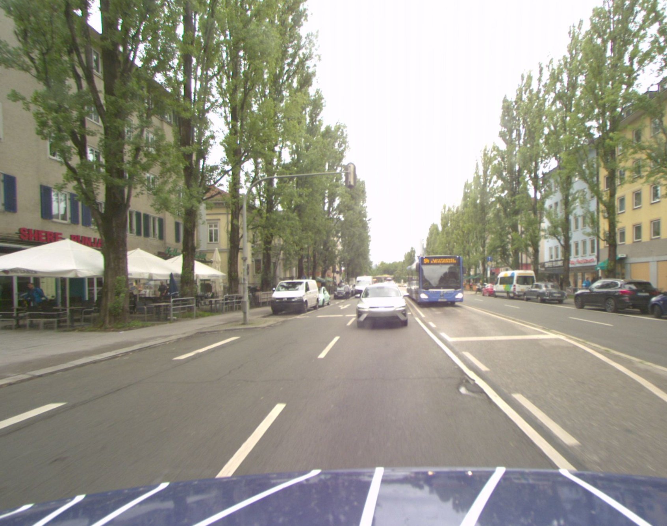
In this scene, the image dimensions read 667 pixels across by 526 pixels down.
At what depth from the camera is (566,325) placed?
11.9 m

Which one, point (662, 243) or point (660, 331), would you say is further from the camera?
point (662, 243)

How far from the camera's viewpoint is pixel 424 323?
13389 millimetres

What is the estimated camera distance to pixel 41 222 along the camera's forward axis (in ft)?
64.2

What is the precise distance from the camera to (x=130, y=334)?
13561mm

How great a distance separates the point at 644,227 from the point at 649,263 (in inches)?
128

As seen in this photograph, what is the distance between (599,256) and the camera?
34696 millimetres

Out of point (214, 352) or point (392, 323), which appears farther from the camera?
point (392, 323)

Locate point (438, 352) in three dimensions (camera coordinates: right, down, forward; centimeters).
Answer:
(250, 211, 803)

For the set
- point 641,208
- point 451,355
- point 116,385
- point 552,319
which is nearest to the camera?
point 116,385

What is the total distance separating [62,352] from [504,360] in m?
11.2

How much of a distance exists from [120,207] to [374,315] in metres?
10.1

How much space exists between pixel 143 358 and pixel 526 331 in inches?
414

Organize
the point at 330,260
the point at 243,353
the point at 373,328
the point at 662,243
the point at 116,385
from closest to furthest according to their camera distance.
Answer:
the point at 116,385
the point at 243,353
the point at 373,328
the point at 662,243
the point at 330,260

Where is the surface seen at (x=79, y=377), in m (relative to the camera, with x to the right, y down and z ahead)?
(-4.97, 2.32, 7.76)

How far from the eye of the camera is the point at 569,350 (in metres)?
7.20

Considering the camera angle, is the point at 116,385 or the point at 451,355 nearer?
the point at 116,385

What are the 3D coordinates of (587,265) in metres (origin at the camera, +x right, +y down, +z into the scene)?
(28.69, 0.18, 36.89)

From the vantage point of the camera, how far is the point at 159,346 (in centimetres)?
1108

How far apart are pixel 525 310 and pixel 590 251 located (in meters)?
25.8

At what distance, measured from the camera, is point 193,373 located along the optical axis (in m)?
7.32

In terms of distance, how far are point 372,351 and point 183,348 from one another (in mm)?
5400

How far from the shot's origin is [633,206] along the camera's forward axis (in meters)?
29.4
